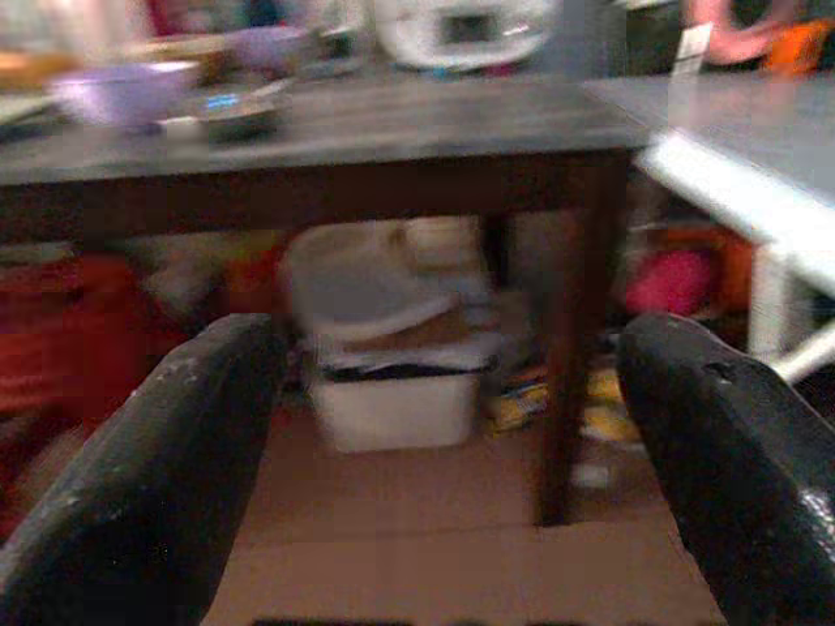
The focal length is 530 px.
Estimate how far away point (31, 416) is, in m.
0.837
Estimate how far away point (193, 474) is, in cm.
6.5
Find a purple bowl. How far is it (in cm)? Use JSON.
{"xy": [268, 48], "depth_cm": 90.3}
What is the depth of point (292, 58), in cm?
96.4
